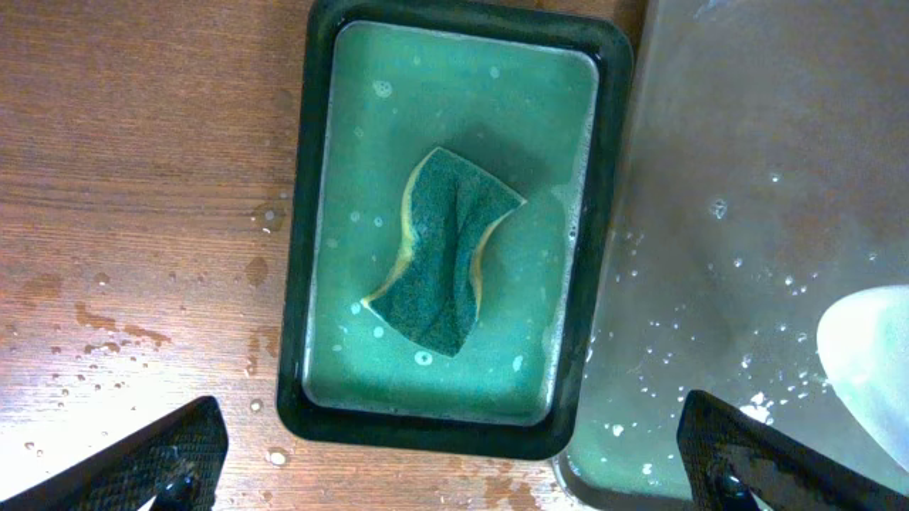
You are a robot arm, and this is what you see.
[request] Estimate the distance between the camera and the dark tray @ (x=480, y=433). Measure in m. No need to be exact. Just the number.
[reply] 0.32
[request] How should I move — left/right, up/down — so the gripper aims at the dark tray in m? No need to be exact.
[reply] right 0.02 / down 0.18
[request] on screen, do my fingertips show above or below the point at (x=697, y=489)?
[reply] above
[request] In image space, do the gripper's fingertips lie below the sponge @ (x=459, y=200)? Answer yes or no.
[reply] yes
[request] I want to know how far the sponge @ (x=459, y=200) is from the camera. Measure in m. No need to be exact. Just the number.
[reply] 0.28
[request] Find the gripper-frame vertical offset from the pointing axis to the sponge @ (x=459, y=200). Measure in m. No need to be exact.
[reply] down 0.02
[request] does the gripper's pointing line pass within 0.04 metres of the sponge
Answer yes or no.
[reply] yes
